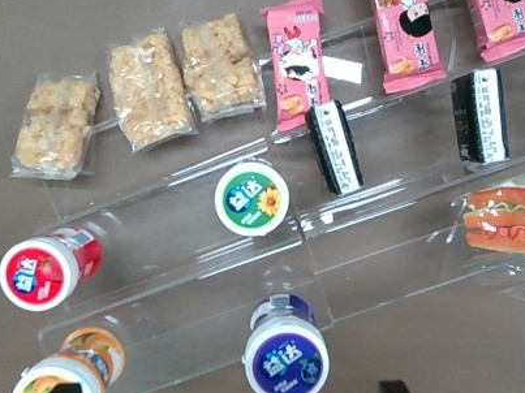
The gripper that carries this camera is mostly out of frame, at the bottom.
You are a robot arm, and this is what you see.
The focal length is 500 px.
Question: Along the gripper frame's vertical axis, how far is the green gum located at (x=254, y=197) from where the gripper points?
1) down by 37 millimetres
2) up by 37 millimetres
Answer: 2

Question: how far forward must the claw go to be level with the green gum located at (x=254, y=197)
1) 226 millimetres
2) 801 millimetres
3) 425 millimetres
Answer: 1

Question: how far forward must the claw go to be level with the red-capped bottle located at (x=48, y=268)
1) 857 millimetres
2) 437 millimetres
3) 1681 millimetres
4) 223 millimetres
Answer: 4

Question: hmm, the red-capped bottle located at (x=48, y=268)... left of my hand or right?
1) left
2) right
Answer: 1

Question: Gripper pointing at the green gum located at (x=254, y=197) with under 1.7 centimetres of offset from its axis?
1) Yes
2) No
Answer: 2

